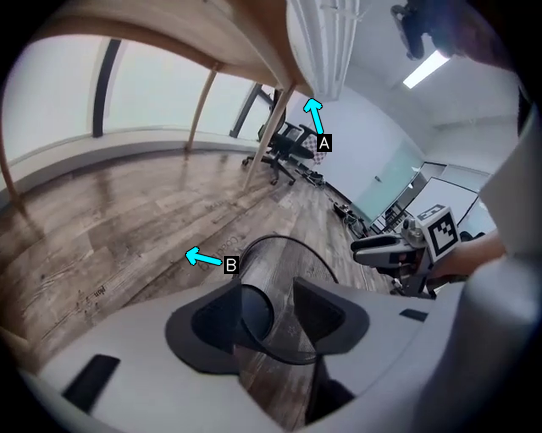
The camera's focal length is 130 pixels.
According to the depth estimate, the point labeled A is 233 cm from the camera.
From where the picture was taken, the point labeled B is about 38 cm away.
